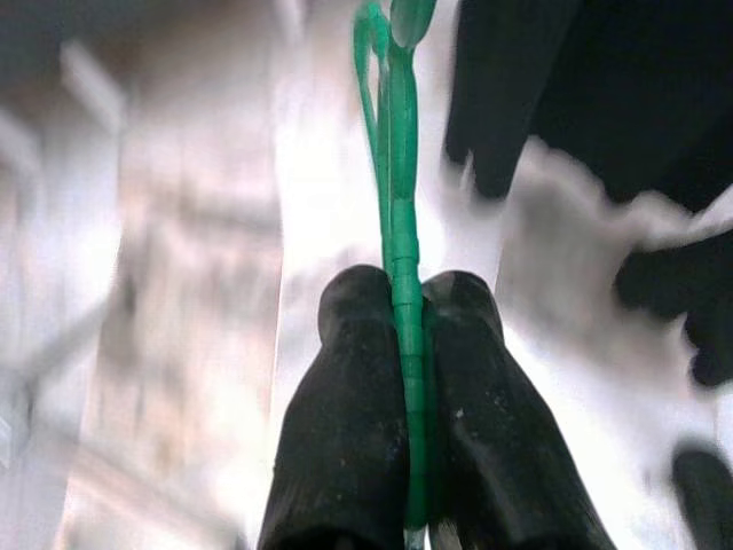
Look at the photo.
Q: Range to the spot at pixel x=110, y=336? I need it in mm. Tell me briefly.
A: From where the picture was taken, the spot at pixel x=110, y=336 is about 720 mm away.
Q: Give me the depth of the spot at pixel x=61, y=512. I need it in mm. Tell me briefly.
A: The spot at pixel x=61, y=512 lies at roughly 636 mm from the camera.
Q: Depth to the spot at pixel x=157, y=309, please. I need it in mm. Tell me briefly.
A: Relative to the camera, the spot at pixel x=157, y=309 sits at a depth of 722 mm.
